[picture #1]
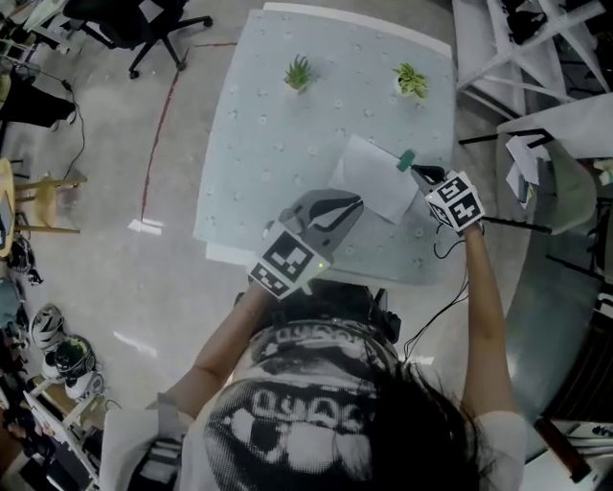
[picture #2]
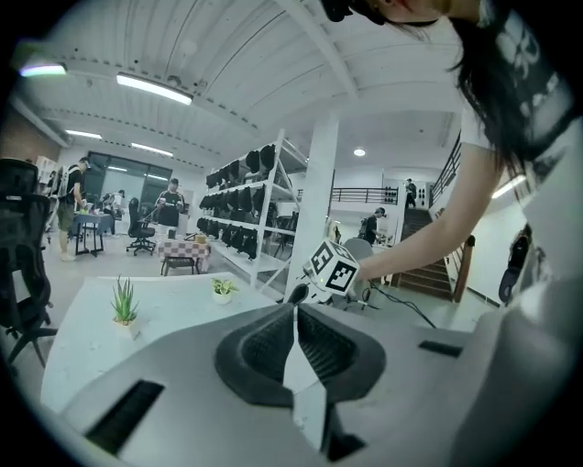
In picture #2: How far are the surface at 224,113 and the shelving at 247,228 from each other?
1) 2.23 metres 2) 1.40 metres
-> 1
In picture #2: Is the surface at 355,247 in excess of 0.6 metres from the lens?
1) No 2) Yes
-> 2
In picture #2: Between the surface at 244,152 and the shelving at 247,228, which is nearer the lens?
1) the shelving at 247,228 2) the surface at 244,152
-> 1
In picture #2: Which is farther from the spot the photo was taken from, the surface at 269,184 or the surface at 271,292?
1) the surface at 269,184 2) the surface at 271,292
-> 2
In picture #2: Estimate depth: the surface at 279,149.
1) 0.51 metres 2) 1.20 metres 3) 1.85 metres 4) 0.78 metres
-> 2
